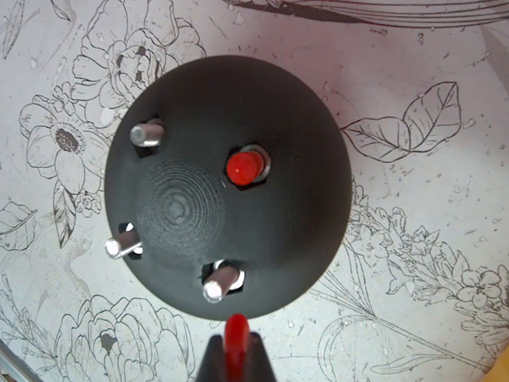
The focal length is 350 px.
Input: Fingertips: closer than 0.9 in to the capped screw?
Output: no
Input: What is the two-direction offset between the gripper axis and the black dome? Answer in a sentence.
Output: Pointing the fingers straight at the black dome calls for a shift of 0.7 in to the right and 0.4 in up.
Input: how far forward must the claw go to be level with the black dome
Answer in a sentence.
Output: The forward offset of the black dome from the gripper's fingertips along the gripper's axis is 1.5 in.
